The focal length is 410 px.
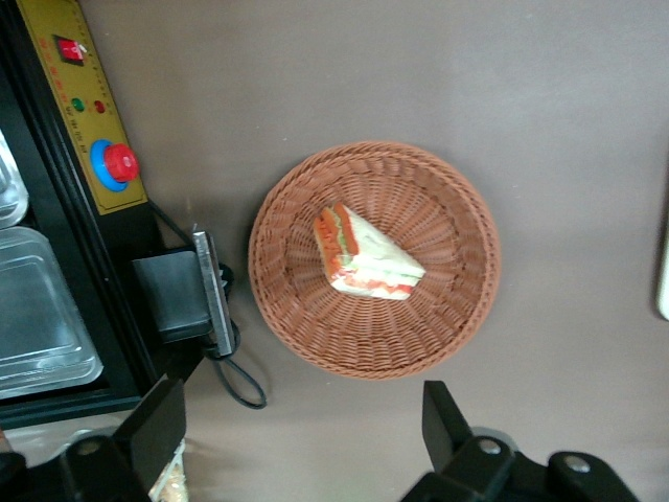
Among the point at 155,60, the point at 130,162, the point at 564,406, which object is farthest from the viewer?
the point at 564,406

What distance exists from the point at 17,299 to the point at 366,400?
452mm

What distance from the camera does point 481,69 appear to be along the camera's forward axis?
45.6cm

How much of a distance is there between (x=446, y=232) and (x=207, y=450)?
19.77 inches

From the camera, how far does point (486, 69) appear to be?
0.456m

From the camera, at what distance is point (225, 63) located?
475mm

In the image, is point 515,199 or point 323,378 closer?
point 515,199

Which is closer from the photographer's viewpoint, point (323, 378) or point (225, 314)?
point (225, 314)

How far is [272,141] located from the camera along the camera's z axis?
496mm

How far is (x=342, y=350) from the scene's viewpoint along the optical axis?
1.755 feet

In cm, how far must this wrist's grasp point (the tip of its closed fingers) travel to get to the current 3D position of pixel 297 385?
45.5

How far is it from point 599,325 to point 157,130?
62.4 cm

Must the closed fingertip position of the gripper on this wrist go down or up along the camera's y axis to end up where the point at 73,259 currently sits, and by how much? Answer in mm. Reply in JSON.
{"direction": "up", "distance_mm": 49}

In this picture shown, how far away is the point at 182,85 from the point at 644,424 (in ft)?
2.516

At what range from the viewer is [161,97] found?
1.613ft

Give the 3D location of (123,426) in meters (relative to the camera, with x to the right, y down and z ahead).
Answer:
(-0.061, 0.048, 0.115)

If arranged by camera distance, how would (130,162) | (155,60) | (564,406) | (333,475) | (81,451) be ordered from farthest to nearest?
(333,475)
(564,406)
(155,60)
(130,162)
(81,451)

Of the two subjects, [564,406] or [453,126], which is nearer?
[453,126]

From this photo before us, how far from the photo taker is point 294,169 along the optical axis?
451mm

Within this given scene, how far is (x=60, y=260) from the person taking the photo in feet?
1.290

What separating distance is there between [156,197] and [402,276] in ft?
1.095

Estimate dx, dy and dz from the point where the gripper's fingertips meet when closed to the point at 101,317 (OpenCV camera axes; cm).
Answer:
(-22.7, 0.9, 24.6)

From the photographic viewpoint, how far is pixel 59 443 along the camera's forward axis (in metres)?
0.601

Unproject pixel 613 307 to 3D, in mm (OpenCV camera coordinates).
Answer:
(359, 67, 525)

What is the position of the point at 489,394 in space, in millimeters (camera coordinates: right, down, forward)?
(217, 197, 575)

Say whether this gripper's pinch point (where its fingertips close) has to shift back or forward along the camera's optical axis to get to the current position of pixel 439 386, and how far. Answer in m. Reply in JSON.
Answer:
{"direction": "back", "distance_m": 0.024}

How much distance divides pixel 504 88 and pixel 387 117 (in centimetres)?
13.6
